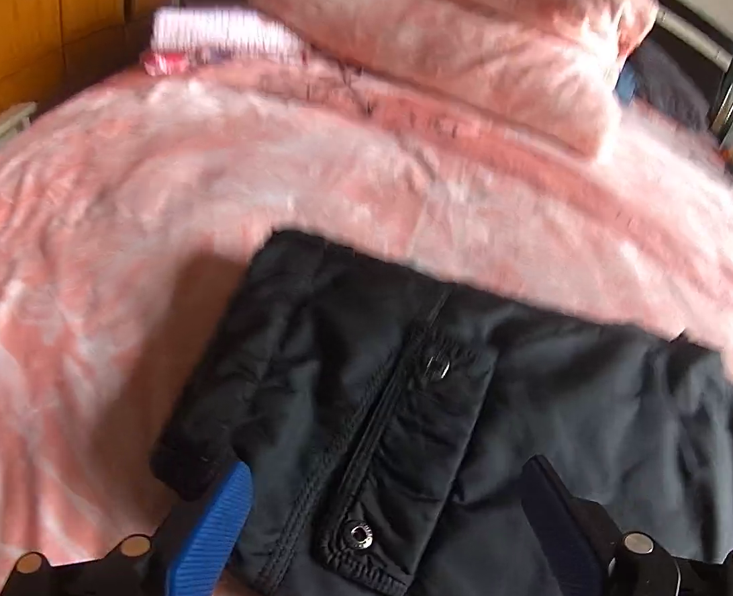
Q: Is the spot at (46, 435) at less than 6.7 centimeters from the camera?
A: no
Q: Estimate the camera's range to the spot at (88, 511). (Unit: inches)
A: The camera is 5.8 inches from the spot at (88, 511).
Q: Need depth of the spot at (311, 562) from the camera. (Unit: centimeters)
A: It's roughly 13.1 centimeters from the lens.
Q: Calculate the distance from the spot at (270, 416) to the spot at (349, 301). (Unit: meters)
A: The distance is about 0.067 meters.
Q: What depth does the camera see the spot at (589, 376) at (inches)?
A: The spot at (589, 376) sits about 7.5 inches away.
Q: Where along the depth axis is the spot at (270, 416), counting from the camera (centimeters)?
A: It's roughly 16.3 centimeters from the lens.
